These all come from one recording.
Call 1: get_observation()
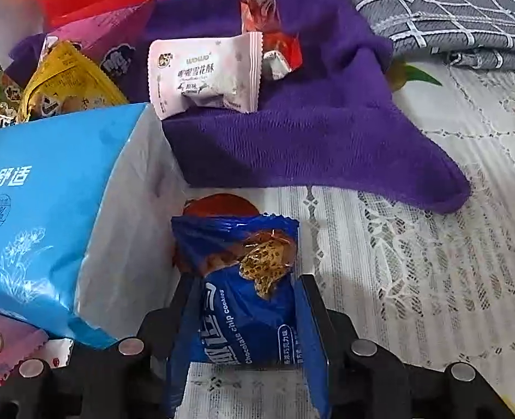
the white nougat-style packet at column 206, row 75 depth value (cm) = 17.6
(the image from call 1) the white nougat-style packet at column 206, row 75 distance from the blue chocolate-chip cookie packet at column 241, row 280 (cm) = 12.0
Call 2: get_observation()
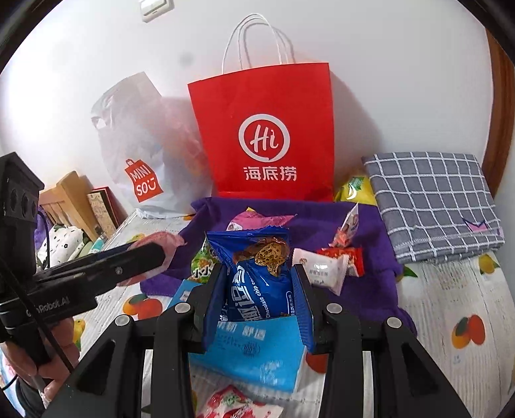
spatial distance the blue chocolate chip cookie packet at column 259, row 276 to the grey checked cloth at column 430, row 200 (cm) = 37.6
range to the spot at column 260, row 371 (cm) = 13.2
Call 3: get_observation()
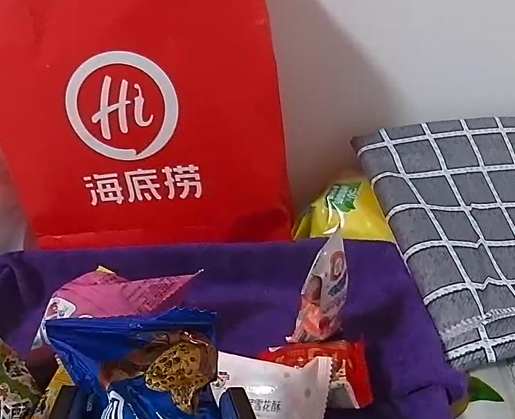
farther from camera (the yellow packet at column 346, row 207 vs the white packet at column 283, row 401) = yellow packet
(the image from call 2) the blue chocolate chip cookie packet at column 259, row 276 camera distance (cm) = 10.5
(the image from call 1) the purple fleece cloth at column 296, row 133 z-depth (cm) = 13.7
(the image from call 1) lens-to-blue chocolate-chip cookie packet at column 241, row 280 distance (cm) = 11.1
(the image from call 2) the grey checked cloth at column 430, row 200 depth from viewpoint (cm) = 28.4
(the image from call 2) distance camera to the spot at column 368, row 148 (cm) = 37.7
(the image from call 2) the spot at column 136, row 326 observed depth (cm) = 6.4
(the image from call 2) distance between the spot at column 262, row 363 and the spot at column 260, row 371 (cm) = 0.8
